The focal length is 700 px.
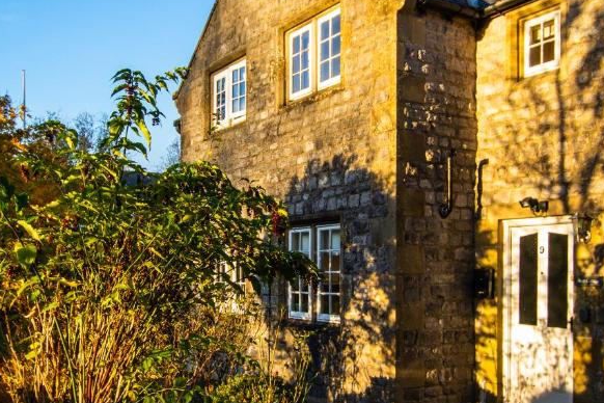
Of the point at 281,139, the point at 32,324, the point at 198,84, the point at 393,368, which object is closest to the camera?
the point at 32,324

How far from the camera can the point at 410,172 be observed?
29.0ft

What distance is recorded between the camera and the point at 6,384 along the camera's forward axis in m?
4.41

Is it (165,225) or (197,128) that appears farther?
(197,128)

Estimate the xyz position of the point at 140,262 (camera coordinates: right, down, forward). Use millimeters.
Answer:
(-1177, 439, 5112)

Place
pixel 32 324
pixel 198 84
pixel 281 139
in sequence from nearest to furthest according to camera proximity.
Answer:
1. pixel 32 324
2. pixel 281 139
3. pixel 198 84

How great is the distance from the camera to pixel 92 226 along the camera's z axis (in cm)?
501

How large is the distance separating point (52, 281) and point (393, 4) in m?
5.72

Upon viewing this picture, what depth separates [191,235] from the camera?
5.01 meters

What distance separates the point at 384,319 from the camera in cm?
873

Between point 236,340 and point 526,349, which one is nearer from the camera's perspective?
point 236,340

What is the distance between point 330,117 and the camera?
9998 mm

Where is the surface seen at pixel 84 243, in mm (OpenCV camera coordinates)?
(-1500, 287, 4824)

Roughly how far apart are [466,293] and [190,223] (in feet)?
16.7

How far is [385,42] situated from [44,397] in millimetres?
6328

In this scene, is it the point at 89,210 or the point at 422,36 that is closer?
the point at 89,210

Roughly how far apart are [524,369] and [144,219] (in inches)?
218

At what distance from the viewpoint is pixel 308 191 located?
34.3 feet

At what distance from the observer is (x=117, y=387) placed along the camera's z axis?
4.31m

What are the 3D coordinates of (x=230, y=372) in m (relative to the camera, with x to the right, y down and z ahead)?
(-0.72, 1.71, 7.15)

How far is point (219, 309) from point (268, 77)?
525 cm

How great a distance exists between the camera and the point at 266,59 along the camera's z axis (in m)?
11.6

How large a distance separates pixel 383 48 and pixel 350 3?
112cm
